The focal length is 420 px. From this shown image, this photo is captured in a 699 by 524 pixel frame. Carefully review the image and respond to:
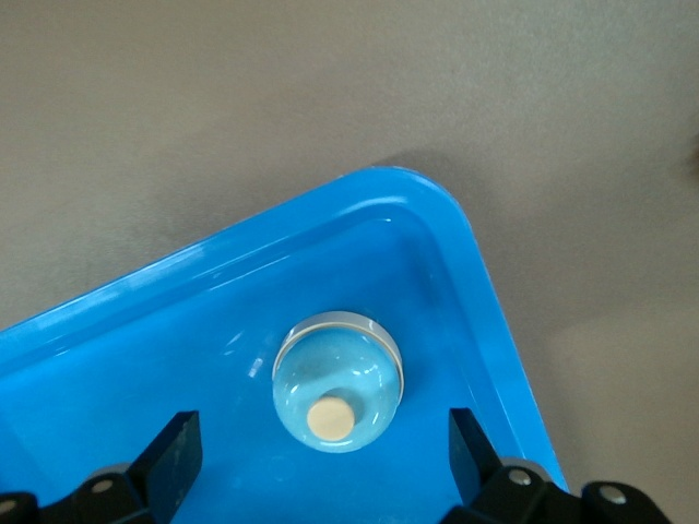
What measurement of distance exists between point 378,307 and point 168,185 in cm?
11.6

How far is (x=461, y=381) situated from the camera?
21.6 centimetres

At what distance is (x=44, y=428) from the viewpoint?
0.777 feet

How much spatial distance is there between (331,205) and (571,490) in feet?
0.690

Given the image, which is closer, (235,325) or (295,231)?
(295,231)

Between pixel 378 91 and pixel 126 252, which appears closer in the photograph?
pixel 378 91

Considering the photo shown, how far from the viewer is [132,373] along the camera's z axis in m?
0.224

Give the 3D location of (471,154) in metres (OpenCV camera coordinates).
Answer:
(0.054, -0.049, 0.190)

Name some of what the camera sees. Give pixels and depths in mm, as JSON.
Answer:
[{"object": "tray", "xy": [437, 209], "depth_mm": 165}, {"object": "light blue bell", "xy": [336, 386], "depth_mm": 178}]

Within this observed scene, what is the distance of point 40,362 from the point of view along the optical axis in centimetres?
22.5

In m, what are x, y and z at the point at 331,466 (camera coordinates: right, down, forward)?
(-0.011, 0.113, 0.234)

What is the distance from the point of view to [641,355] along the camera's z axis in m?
0.211

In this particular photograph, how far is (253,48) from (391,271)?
11.7cm

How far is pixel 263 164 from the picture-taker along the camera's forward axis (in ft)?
0.642

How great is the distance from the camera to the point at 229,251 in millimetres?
174

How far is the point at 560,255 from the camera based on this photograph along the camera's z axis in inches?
7.86

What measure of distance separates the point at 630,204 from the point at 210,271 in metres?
0.190

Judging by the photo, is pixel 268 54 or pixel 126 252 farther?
pixel 126 252
